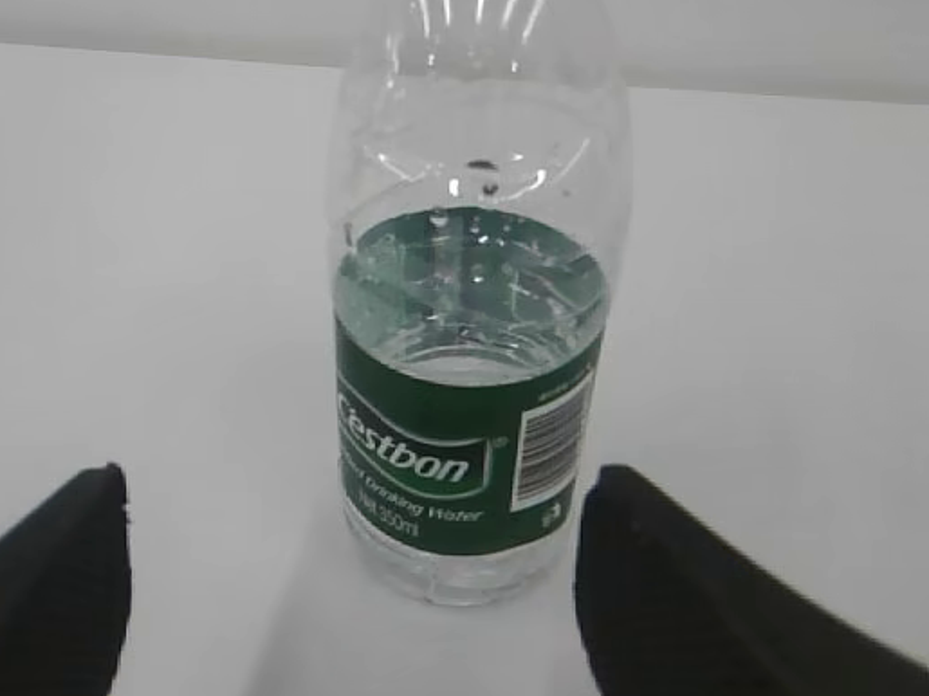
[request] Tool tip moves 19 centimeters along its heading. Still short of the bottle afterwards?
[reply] Yes.
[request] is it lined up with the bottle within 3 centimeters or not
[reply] No.
